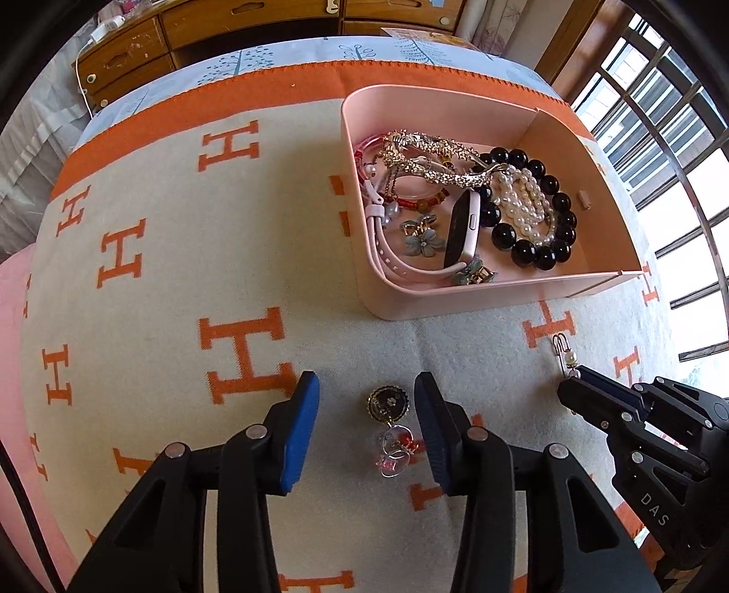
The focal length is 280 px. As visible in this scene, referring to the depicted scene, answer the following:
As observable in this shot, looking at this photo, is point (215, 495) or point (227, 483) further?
point (215, 495)

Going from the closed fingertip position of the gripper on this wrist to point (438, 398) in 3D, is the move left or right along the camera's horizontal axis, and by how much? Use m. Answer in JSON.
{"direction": "right", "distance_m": 0.029}

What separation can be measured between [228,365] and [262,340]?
22 millimetres

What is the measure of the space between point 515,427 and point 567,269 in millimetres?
111

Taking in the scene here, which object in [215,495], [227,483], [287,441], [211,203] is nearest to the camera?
[227,483]

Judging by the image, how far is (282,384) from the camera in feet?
0.42

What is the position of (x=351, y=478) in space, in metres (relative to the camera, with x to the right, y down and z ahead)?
(-0.005, 0.082, 0.118)

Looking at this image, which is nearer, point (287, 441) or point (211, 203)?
point (287, 441)

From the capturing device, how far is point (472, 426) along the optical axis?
80mm

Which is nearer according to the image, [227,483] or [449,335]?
[227,483]

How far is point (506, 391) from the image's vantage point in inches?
5.30

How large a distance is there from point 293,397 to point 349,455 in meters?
0.04

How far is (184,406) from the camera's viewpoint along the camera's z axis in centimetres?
11.8

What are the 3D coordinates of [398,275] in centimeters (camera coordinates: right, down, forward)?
(1.7, -1.6, 13.0)

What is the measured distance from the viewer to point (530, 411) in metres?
0.13

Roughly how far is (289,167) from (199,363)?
12.7cm

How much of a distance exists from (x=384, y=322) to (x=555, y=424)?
12.6cm

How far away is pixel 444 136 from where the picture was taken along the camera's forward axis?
16.6cm

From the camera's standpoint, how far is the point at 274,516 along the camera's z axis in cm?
10.9

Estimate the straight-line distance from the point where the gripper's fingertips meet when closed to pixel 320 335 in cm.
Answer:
3.0

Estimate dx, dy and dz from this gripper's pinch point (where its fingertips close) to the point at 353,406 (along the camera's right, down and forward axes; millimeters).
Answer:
(-4, 11, -3)

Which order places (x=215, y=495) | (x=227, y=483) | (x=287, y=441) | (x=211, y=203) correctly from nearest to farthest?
(x=227, y=483) < (x=287, y=441) < (x=215, y=495) < (x=211, y=203)

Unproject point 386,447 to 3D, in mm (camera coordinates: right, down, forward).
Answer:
(11, 65, 122)

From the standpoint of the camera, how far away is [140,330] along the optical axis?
0.12 meters

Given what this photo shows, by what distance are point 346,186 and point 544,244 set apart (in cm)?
12.9

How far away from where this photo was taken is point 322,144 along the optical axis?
0.16 meters

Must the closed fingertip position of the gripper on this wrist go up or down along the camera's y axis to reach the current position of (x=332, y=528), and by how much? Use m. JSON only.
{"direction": "down", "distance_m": 0.076}
